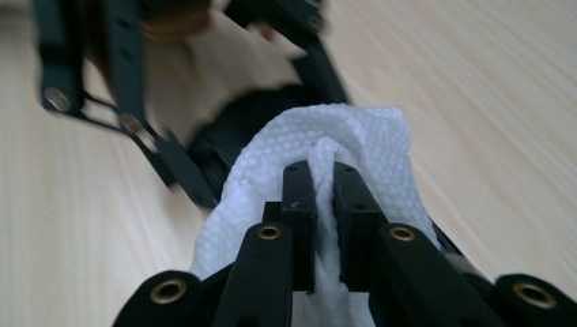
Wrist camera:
Which is the more faraway one, the point at (x=510, y=258) or the white wet wipe seen at (x=361, y=136)? the point at (x=510, y=258)
I want to know how far the point at (x=188, y=166) is from the camera. 11.3 cm
The point at (x=421, y=173) closer than the point at (x=404, y=22)? yes
The point at (x=505, y=59) is it farther from camera than the point at (x=344, y=305)? yes
